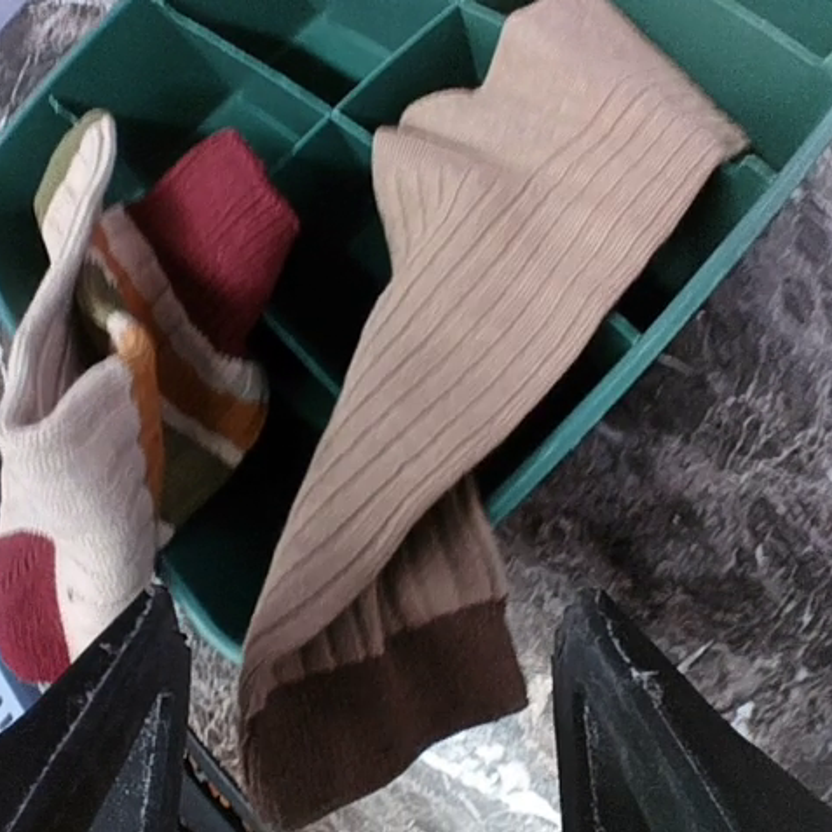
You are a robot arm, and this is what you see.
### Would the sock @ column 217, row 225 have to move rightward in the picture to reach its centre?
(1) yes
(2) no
(1) yes

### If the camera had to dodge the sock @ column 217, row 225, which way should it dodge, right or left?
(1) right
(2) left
(1) right

